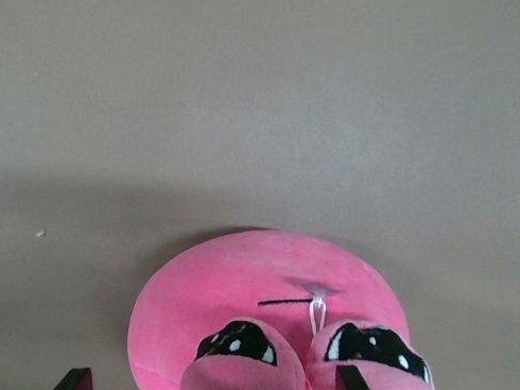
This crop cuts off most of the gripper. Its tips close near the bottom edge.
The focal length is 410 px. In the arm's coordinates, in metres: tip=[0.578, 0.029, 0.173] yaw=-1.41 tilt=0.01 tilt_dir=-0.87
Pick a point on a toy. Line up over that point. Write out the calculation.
Toy: at (250, 287)
Where the gripper would land: (215, 373)
Gap right in the image ≈ 0.017 m
Gap up in the image ≈ 0.018 m
Image right, in the arm's axes = (cos(yaw), sin(yaw)) = (cos(-1.41), sin(-1.41)) = (0.160, -0.987)
Image up, in the arm's axes = (-sin(yaw), cos(yaw)) = (0.987, 0.160)
Move = gap right · image right + gap up · image up = 0.017 · (0.160, -0.987) + 0.018 · (0.987, 0.160) = (0.020, -0.014) m
Goal = tip + move = (0.578, 0.029) + (0.020, -0.014) = (0.598, 0.015) m
Length of the move = √(0.020² + (-0.014)²) = 0.024 m
Lined up already (within 0.02 m)? 0.024 ≥ 0.02, so no
